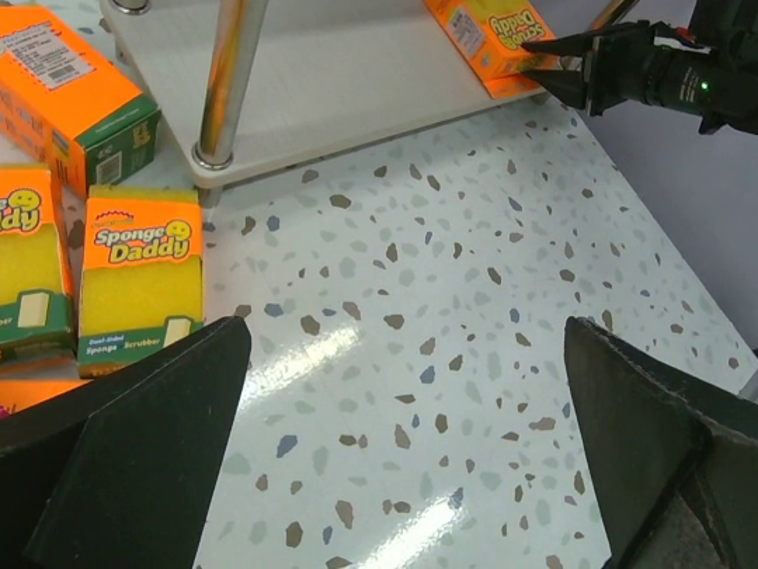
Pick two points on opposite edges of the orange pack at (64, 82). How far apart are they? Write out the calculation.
Real size: about 9.4 cm
Edge pixels: (14, 142), (93, 49)
Size in the image = sqrt((93 - 14)^2 + (142 - 49)^2) = 122 px
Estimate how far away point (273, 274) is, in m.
0.466
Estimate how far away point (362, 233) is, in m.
0.524
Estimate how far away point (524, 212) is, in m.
0.634
